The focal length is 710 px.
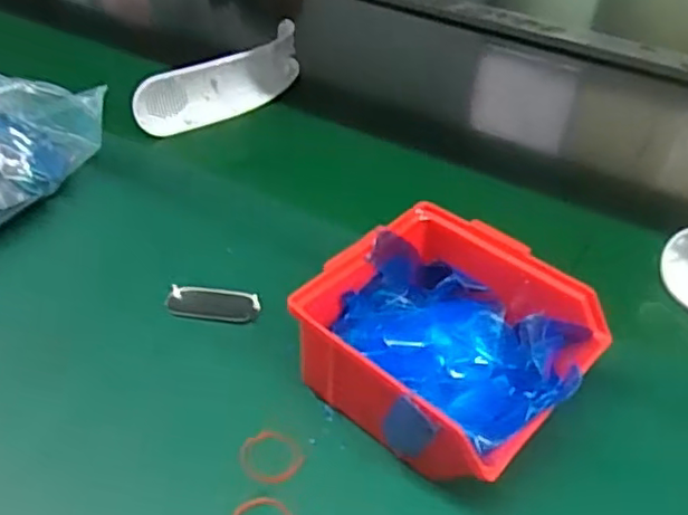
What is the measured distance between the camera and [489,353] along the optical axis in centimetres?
39.4

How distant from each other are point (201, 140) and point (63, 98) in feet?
0.42

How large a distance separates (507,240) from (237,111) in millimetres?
329

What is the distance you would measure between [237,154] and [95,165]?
0.12 m

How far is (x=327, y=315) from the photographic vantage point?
0.40 m

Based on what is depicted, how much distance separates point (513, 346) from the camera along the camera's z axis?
1.295 ft

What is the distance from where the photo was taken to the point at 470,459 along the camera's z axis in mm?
325

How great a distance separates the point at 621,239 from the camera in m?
0.54

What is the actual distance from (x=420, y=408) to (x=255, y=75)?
41.9 cm

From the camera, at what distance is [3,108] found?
19.97 inches

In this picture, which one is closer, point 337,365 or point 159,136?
point 337,365

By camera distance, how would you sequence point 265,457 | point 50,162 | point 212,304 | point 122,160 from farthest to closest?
point 122,160, point 50,162, point 212,304, point 265,457

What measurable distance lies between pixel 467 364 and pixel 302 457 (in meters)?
0.10

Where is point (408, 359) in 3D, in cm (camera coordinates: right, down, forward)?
(3.6, 5.6, 39.6)

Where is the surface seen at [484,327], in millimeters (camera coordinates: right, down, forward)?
(79, 40, 403)

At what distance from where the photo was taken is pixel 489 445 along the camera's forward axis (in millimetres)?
349

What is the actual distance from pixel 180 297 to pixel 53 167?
160 mm

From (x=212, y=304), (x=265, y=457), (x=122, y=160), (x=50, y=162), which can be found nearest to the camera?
(x=265, y=457)

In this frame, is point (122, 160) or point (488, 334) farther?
point (122, 160)

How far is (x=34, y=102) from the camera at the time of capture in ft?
1.70

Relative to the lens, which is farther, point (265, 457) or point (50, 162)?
point (50, 162)

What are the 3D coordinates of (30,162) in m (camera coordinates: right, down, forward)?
(-0.228, -0.069, 0.517)

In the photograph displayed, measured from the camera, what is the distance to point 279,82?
0.69m
